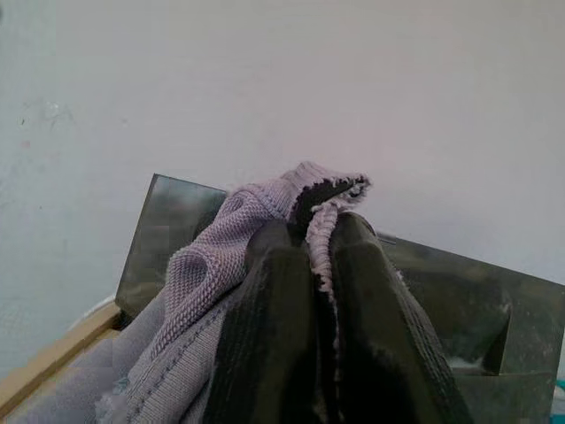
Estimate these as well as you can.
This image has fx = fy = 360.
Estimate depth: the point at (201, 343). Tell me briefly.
Roughly 7.8 cm from the viewpoint.
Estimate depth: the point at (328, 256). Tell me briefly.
Roughly 7.3 cm from the viewpoint.
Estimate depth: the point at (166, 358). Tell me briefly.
Roughly 7.7 cm from the viewpoint.
